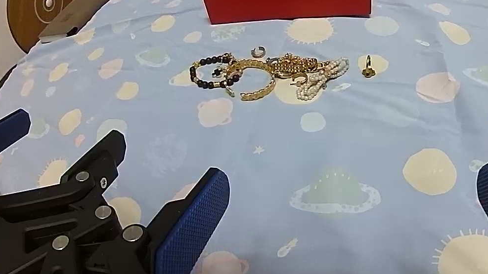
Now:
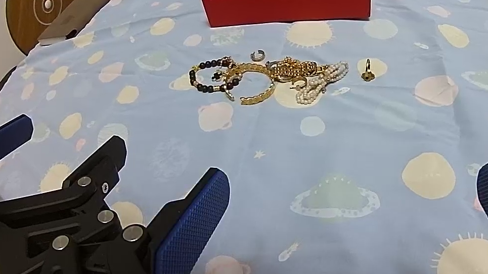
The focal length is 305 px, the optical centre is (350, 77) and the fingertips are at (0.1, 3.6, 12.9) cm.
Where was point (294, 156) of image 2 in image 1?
[294, 151]
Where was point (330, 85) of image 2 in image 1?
[330, 81]
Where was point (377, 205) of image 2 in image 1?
[377, 200]
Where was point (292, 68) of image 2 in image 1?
[293, 64]
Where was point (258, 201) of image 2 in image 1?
[257, 196]
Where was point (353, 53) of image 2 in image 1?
[354, 49]
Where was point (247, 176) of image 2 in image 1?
[246, 172]
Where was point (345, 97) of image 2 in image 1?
[346, 94]
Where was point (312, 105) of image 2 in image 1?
[313, 101]
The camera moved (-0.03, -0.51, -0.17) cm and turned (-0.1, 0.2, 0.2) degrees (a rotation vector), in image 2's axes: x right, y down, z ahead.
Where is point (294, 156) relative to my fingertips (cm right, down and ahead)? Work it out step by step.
In image 1: (294, 151)
Lens distortion: small
Without the rotation = (294, 151) rotated by (0.1, -0.2, -0.2) degrees = (293, 151)
Parallax in y = 151 − 156 = -5 px, too small to triangulate
Estimated depth ≈ 26.9 cm
Right of the camera ≈ -5.1 cm
Down from the camera ≈ 7.2 cm
From the fingertips = (right, down, depth) − fingertips = (-5.1, 7.2, 26.9) − (0.1, 3.6, 12.9) = (-5.2, 3.6, 14.0) cm
Between the fingers? no
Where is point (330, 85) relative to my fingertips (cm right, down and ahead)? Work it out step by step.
In image 1: (330, 81)
Lens distortion: small
Without the rotation = (330, 81) rotated by (0.1, -0.2, -0.2) degrees = (329, 81)
Parallax in y = 81 − 85 = -4 px, too small to triangulate
Estimated depth ≈ 33.6 cm
Right of the camera = (x − centre x) × depth / focal length = (330 − 350) × 33.6 / 305 = -2.2 cm
Down from the camera = (y − centre y) × depth / focal length = (85 − 77) × 33.6 / 305 = 0.9 cm
From the fingertips = (right, down, depth) − fingertips = (-2.2, 0.9, 33.6) − (0.1, 3.6, 12.9) = (-2.3, -2.7, 20.7) cm
Between the fingers? no
